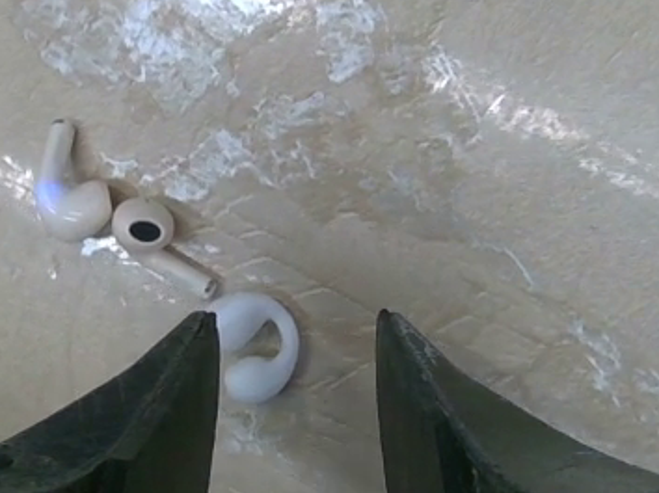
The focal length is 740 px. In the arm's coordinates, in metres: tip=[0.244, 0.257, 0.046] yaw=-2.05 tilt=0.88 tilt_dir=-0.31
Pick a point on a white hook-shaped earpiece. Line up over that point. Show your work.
White hook-shaped earpiece: at (283, 339)
Where the gripper would land: (324, 309)
Error right in the picture ≈ -0.010 m
Error up in the picture ≈ -0.007 m
Picture right, in the arm's axes = (cos(yaw), sin(yaw)) = (cos(-2.05), sin(-2.05)) = (-0.461, -0.887)
Picture up, in the arm's axes = (-sin(yaw), cos(yaw)) = (0.887, -0.461)
Move = error right * picture right + error up * picture up = -0.010 * (-0.461, -0.887) + (-0.007) * (0.887, -0.461) = (-0.002, 0.012) m
Goal = tip + move = (0.244, 0.257) + (-0.002, 0.012) = (0.242, 0.269) m
Length of the move = sqrt((-0.002)^2 + 0.012^2) = 0.012 m
Lined up to begin with (within 0.02 m)? 0.012 < 0.02, so yes
